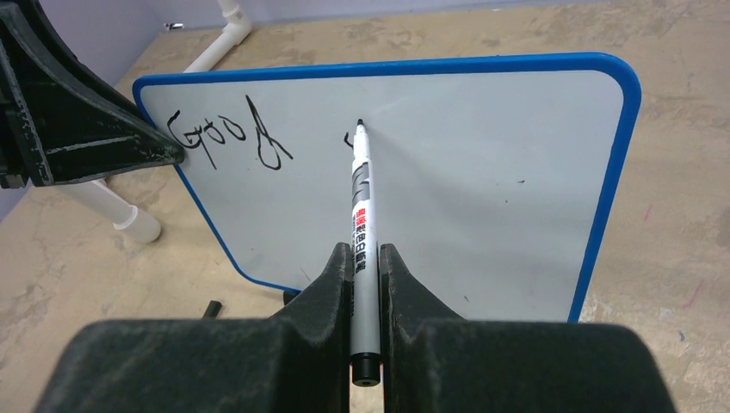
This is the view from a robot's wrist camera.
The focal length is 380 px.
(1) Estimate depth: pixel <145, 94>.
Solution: 24.5 centimeters
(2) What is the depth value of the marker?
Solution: 15.4 centimeters
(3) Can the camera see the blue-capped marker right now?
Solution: no
